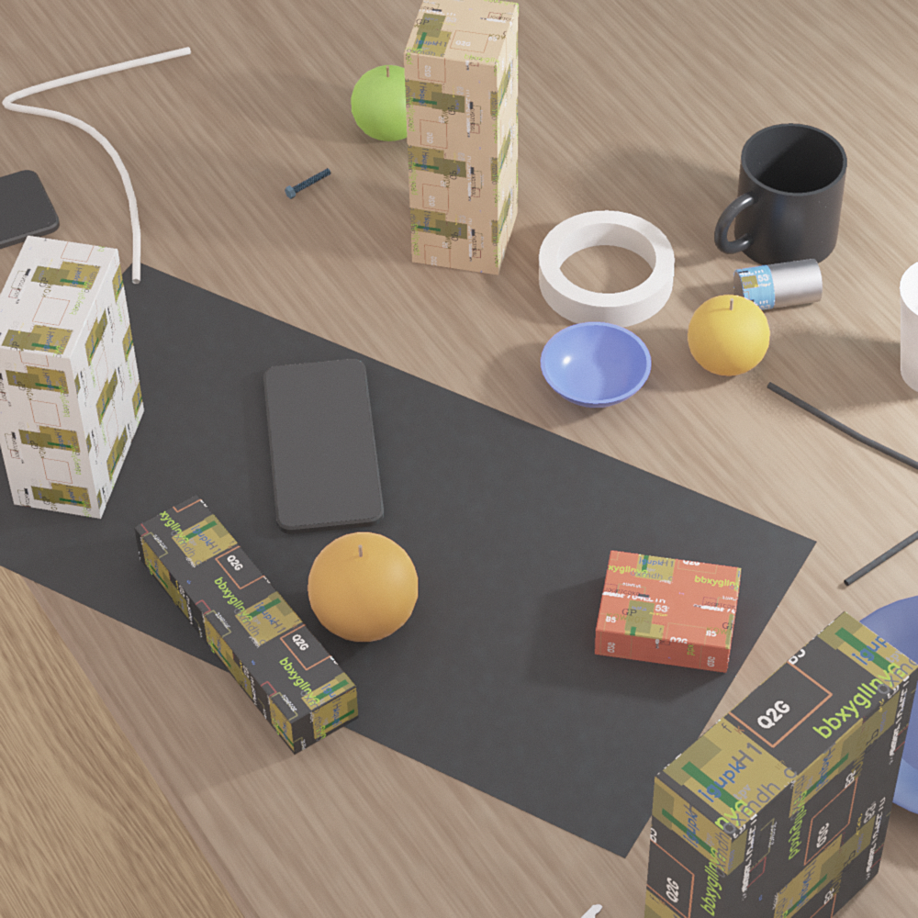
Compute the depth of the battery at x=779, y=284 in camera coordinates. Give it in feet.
6.4
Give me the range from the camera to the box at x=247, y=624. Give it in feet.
5.7
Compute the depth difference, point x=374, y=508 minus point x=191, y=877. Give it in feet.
-2.9
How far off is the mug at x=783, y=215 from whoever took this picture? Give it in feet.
6.4
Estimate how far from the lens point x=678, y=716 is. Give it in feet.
5.7
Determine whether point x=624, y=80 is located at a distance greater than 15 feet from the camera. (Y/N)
N
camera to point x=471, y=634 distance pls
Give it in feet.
5.8
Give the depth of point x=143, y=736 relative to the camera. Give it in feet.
5.6
